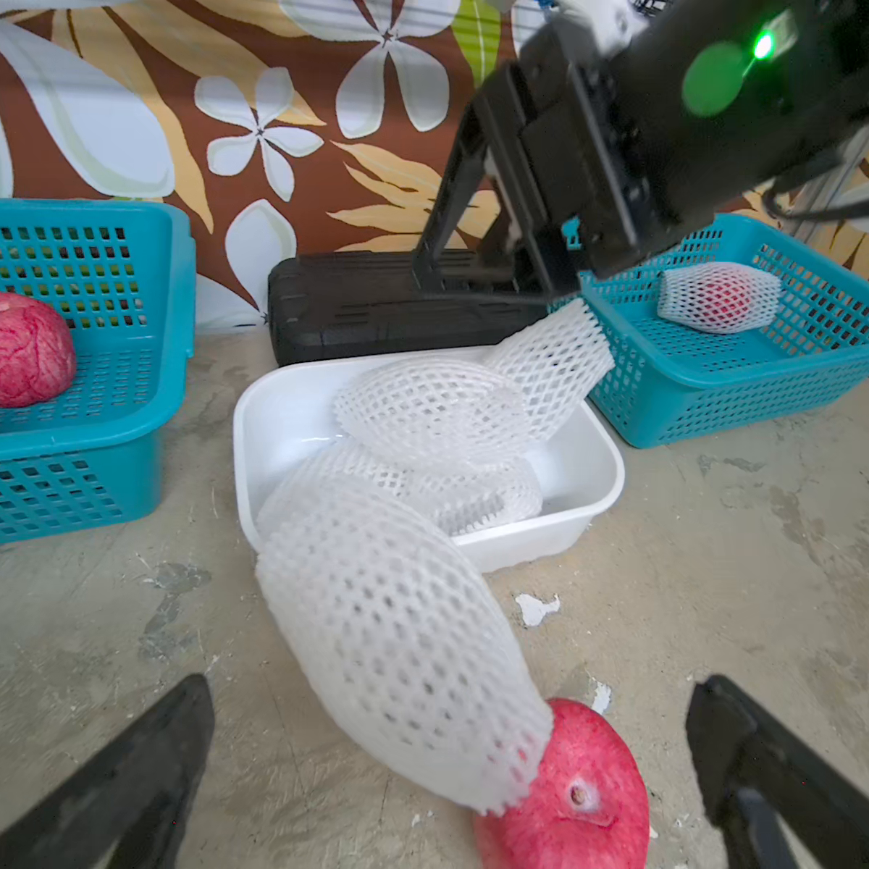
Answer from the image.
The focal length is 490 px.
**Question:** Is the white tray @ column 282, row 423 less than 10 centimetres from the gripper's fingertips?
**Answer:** No

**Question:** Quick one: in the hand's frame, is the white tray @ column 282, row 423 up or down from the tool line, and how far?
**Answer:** 6.8 centimetres down

